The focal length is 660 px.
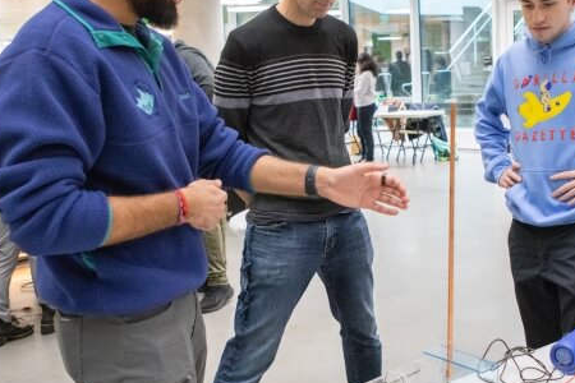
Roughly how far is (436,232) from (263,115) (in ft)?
12.9

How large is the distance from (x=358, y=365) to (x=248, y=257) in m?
0.50

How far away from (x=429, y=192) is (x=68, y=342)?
6.47 metres

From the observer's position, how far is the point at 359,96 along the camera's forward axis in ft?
29.6

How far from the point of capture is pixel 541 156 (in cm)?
184

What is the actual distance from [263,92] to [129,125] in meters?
0.78

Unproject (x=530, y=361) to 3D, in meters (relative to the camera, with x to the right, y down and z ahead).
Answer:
(0.53, 0.37, 1.42)

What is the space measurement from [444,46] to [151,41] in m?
10.9

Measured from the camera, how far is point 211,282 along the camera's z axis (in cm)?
416

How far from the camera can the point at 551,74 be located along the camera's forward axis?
1.85m

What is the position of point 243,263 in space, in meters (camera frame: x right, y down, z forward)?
(-0.13, 0.21, 1.95)

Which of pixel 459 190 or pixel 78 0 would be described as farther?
pixel 459 190

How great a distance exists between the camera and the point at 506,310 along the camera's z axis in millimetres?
3618

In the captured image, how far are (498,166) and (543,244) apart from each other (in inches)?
12.2

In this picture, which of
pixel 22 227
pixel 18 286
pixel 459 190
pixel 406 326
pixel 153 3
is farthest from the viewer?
pixel 459 190

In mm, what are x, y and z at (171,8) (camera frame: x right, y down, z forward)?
(-211, -338, 1224)

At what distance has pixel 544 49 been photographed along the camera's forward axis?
188 cm

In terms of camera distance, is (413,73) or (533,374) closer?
(533,374)

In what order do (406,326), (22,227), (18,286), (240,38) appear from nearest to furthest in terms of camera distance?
(22,227)
(240,38)
(406,326)
(18,286)

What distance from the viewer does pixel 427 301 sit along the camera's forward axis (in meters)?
3.91

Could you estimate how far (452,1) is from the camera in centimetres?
1129

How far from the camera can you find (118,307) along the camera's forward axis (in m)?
1.17
